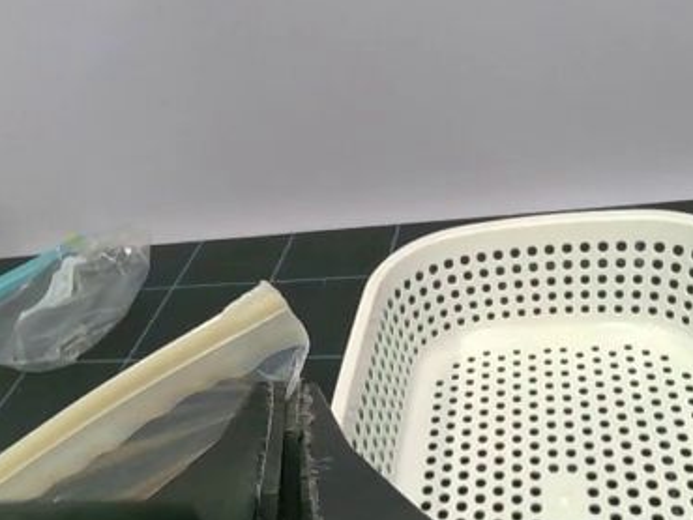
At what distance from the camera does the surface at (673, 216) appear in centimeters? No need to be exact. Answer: approximately 49 cm
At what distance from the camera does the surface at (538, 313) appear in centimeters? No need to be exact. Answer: approximately 54 cm
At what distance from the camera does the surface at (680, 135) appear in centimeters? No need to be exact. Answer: approximately 65 cm
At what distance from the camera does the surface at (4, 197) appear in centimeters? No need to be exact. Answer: approximately 83 cm
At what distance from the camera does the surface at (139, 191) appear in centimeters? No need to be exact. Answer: approximately 79 cm
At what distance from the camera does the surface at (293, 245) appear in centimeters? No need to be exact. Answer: approximately 73 cm
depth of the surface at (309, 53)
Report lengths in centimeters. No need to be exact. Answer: approximately 67 cm
